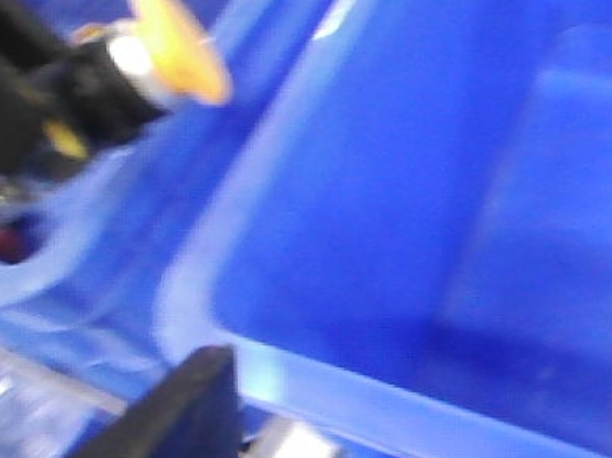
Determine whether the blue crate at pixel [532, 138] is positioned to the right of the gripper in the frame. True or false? True
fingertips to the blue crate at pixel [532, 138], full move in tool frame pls Right: 6.4 centimeters; down: 5.9 centimeters; forward: 32.2 centimeters
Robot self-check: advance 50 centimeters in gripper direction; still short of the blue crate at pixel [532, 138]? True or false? False
